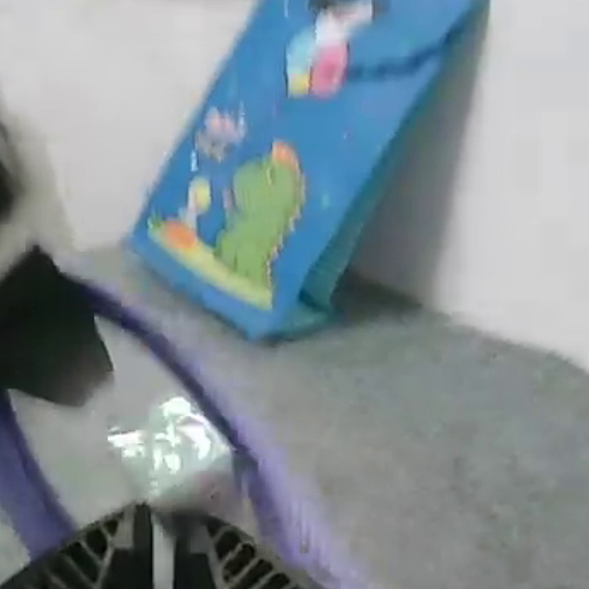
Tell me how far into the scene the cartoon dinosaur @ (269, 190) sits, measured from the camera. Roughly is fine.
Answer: I'd estimate 54cm.
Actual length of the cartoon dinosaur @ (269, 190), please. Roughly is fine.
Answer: I'd put the cartoon dinosaur @ (269, 190) at 10cm.
